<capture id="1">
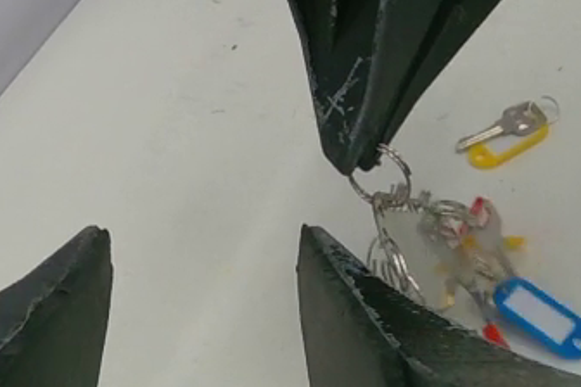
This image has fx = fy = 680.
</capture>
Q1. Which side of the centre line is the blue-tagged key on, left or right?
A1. right

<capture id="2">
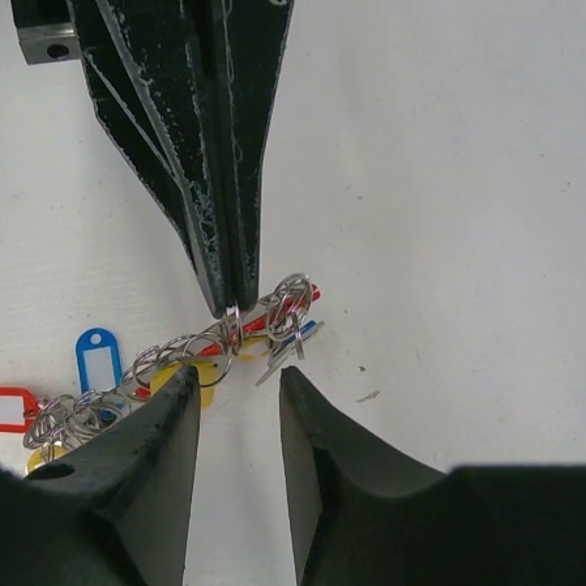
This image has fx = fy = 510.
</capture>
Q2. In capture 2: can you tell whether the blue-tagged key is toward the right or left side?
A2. left

